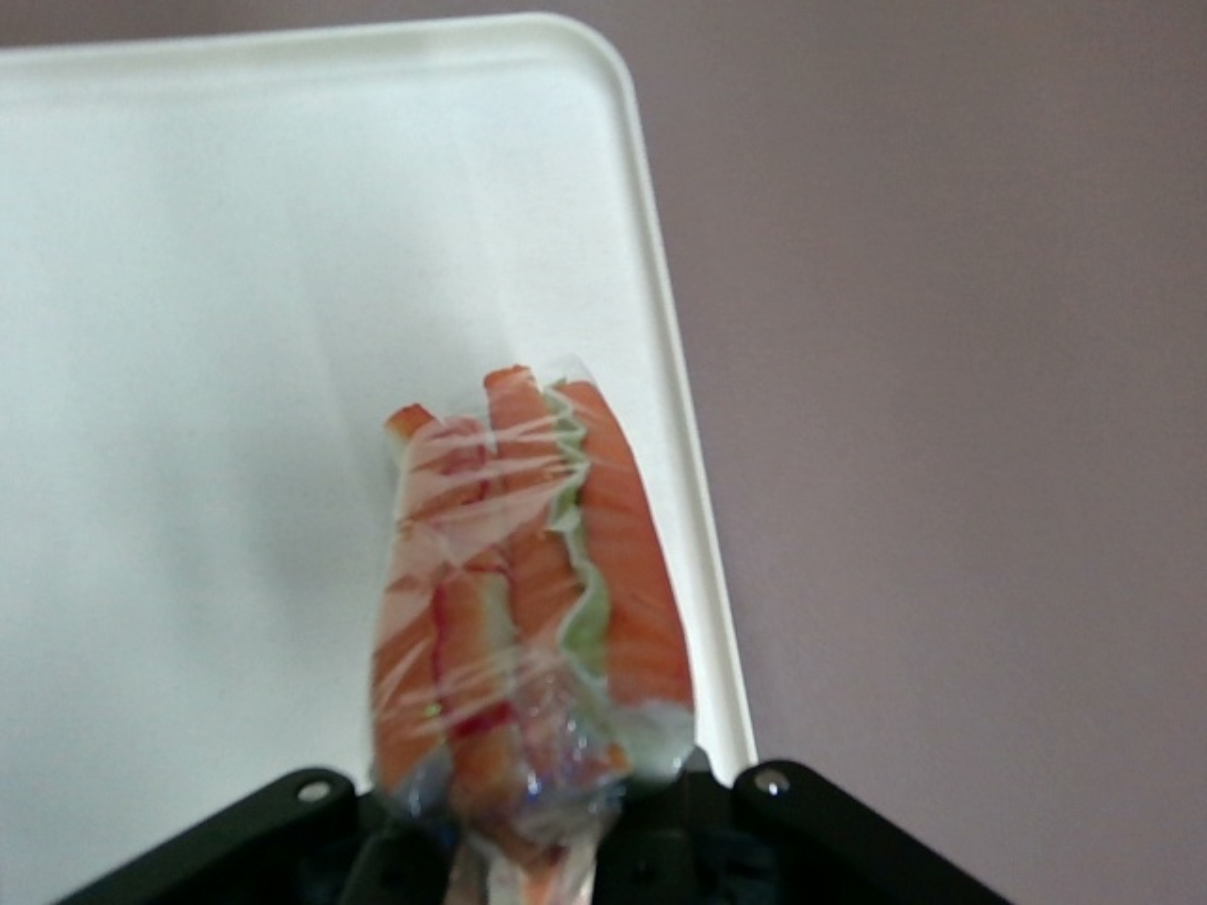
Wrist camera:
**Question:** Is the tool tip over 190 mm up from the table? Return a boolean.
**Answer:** false

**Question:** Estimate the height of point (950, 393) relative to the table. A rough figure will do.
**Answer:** approximately 0 mm

